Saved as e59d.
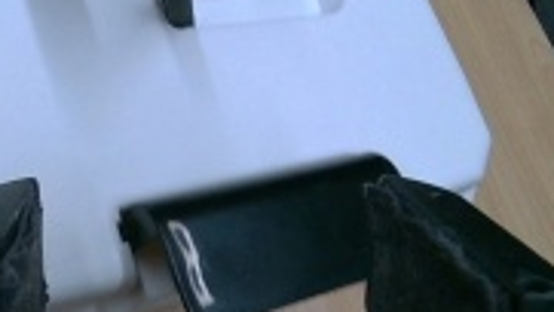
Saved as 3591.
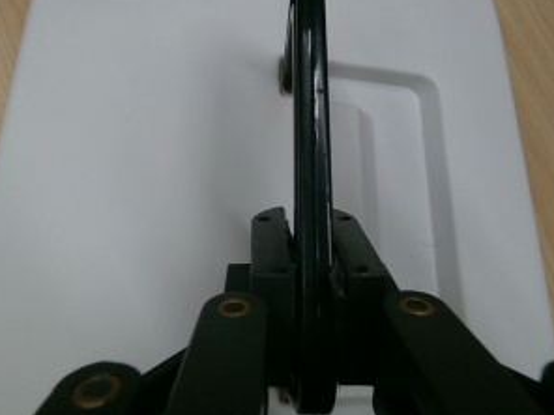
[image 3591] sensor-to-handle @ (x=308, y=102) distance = 9 centimeters
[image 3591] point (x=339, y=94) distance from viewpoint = 17 centimeters
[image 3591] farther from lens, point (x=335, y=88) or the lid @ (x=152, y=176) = Point (x=335, y=88)
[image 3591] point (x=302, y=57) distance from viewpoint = 9 centimeters
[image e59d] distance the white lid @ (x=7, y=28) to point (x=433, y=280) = 11 centimeters
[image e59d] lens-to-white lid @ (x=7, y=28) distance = 15 centimeters
